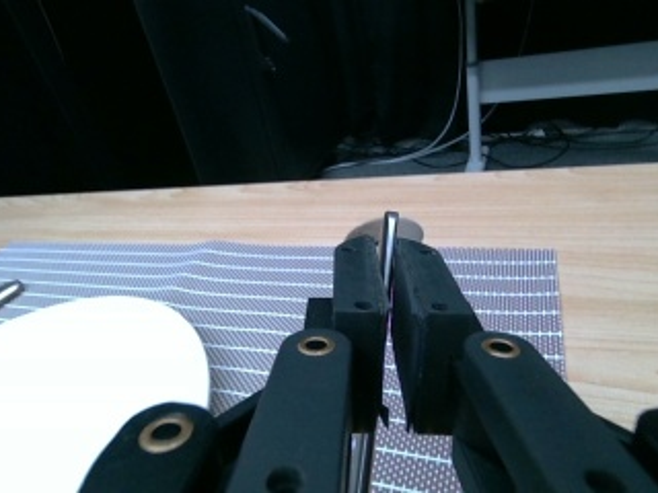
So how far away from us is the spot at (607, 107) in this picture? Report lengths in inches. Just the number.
63.9
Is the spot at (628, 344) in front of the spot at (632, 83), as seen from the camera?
yes
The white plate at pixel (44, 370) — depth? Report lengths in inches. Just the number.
9.4
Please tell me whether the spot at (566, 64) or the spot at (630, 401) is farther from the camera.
spot at (566, 64)
